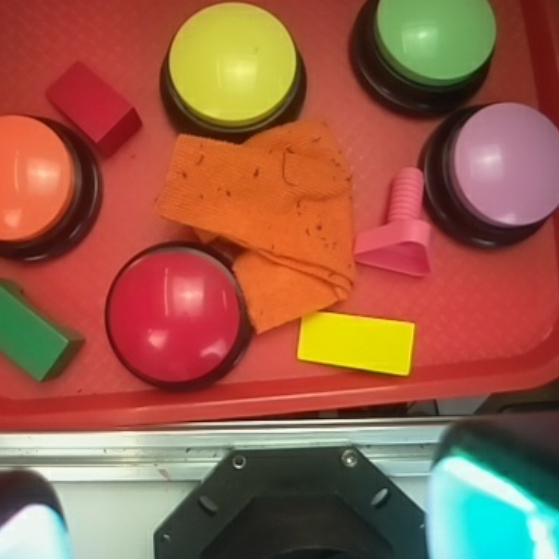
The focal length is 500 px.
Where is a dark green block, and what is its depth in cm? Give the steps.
Position in the image: (21, 328)
Edge pixels: (0, 352), (36, 310)
Size in the image = sqrt((36 - 0)**2 + (352 - 310)**2) = 55 px
Actual size ~ 3.1 cm
Depth = focal length * actual size / size in the image = 500 * 3.1 / 55 = 28.2 cm
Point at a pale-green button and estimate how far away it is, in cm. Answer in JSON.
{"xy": [433, 32], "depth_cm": 27.3}
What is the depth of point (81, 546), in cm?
28.8
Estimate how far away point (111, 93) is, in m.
0.279
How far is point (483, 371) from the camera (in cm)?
29.3
